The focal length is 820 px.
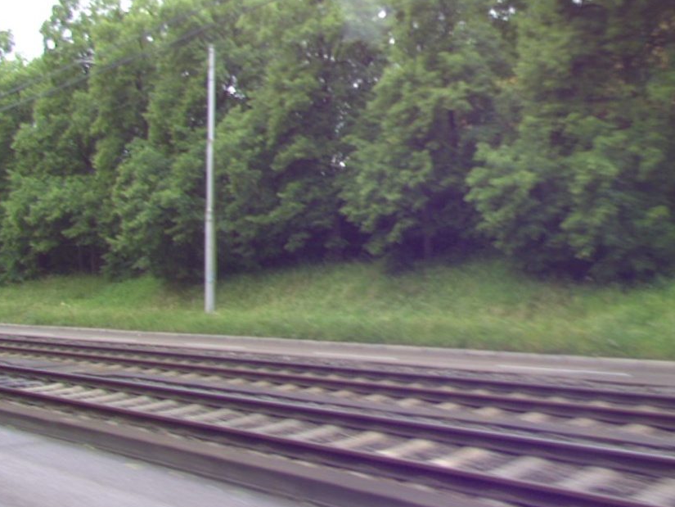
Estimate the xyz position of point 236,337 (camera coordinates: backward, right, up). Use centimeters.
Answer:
(-2971, -351, -295)

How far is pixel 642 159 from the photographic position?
21837mm

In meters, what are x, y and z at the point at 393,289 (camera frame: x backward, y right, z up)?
(-28.79, 2.00, -1.24)

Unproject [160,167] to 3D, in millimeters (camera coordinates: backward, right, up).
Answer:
(-38842, -8027, 3824)

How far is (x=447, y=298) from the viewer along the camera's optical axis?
26.3m

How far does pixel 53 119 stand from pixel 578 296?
117 ft

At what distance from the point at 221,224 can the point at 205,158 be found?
11.8 ft

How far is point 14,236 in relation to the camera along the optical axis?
51.2m

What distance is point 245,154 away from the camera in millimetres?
33671

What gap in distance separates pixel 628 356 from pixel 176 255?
23654 millimetres

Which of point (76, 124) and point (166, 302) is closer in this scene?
point (166, 302)

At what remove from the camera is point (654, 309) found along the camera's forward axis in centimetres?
2027

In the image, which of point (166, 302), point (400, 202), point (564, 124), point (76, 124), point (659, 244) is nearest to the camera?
point (659, 244)

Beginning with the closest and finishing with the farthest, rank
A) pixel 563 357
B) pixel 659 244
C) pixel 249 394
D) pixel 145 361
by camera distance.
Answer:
pixel 249 394
pixel 145 361
pixel 563 357
pixel 659 244

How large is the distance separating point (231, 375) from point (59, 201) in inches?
1342

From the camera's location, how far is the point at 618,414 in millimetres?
9851

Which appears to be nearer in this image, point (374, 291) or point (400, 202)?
point (400, 202)

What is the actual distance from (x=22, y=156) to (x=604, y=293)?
37103mm

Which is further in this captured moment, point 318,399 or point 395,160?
point 395,160

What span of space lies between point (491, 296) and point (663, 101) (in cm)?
766

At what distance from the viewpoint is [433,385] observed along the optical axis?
501 inches

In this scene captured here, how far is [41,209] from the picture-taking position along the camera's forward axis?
4569cm

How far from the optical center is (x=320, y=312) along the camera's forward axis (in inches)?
1158
